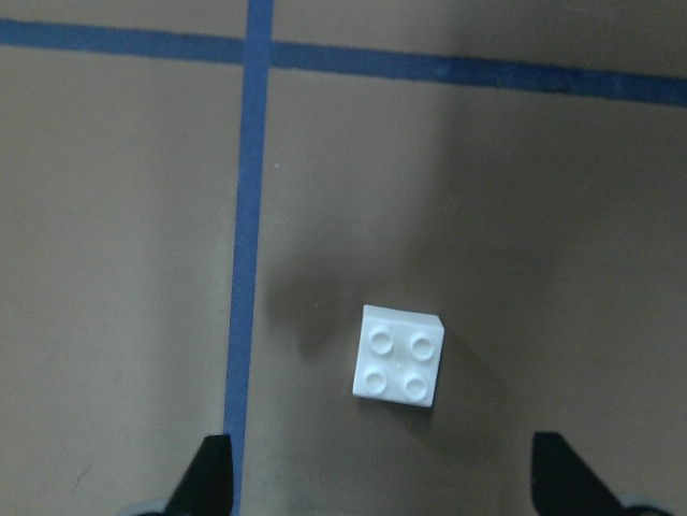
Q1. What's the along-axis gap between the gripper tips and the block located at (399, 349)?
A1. Ignoring sideways offset, the block located at (399, 349) is ahead of the fingertips along the approach axis by 1.3in.

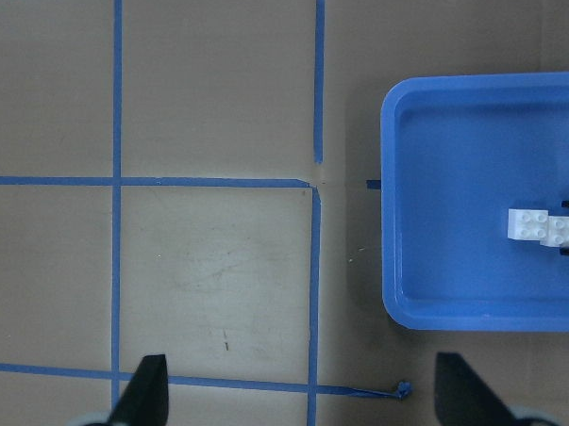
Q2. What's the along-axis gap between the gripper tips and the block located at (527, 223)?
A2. Ignoring sideways offset, the block located at (527, 223) is ahead of the fingertips along the approach axis by 11.9in.

